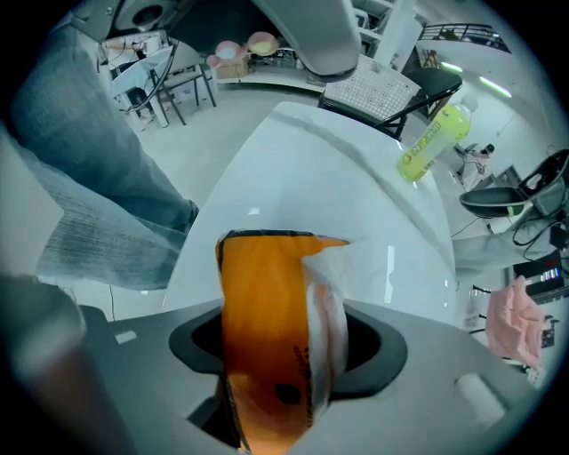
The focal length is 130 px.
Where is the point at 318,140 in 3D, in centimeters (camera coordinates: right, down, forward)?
(6.8, -18.1, 23.4)

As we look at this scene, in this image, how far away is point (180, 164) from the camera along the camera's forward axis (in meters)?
0.77

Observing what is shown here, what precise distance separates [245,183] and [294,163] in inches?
3.36

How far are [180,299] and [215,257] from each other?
6.7 cm

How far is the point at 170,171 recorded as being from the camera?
741 millimetres

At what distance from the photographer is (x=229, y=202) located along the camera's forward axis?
16.9 cm

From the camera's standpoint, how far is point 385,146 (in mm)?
266

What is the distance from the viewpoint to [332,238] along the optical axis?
16.2 cm

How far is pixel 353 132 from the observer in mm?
266

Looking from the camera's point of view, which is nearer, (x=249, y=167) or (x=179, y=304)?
(x=179, y=304)

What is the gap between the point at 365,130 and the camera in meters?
0.28

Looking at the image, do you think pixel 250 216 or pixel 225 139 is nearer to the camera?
pixel 250 216

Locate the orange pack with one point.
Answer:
(262, 303)

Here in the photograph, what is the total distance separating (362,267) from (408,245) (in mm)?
104

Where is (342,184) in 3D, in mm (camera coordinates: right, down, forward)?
(92, -75, 197)

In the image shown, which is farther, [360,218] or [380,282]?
[360,218]

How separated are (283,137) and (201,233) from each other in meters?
0.22

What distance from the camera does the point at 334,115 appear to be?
0.952ft
